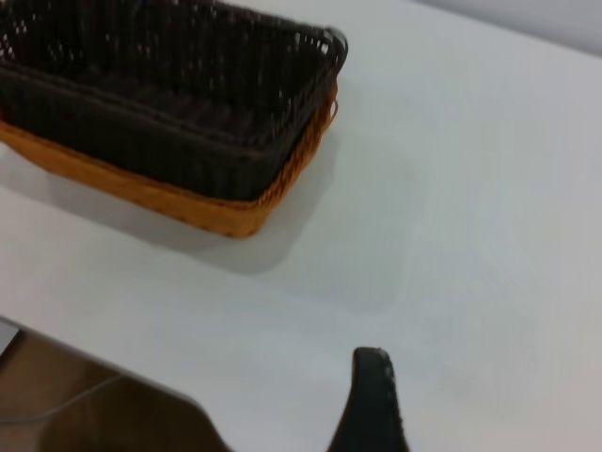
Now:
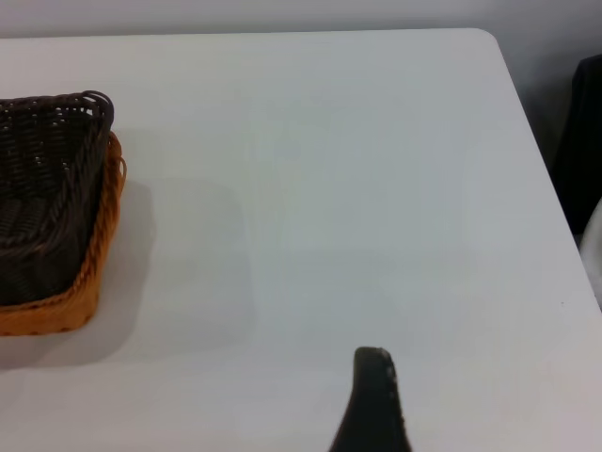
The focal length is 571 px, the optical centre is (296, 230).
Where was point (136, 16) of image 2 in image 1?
out of view
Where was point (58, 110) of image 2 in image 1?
[297, 36]
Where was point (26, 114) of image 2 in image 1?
[268, 31]
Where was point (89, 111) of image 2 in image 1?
[325, 47]
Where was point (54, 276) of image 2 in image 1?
[249, 184]
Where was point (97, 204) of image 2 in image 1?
[302, 135]
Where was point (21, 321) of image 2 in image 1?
[202, 212]
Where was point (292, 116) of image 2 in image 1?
[502, 118]
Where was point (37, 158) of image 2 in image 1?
[259, 75]
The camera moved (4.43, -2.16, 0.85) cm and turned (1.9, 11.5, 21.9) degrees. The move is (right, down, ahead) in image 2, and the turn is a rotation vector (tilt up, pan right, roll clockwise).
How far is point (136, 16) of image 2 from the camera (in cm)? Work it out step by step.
In image 1: out of view, so can't triangulate
Depth by eye ~ 76.5 cm
